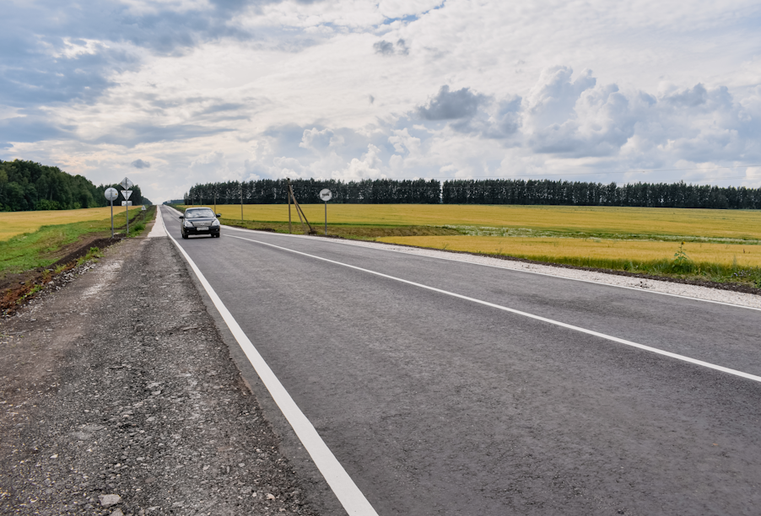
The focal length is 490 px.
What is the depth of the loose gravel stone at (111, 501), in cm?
264.5
